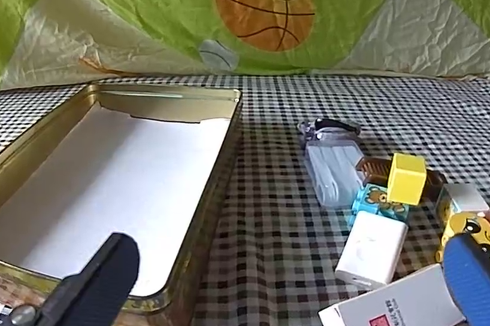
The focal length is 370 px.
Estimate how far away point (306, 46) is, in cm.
56.8
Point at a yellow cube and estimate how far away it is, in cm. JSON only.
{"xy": [408, 171], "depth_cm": 25.5}
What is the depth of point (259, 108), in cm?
48.6
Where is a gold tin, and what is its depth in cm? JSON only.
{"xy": [158, 320], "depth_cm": 15.8}
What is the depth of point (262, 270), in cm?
23.8
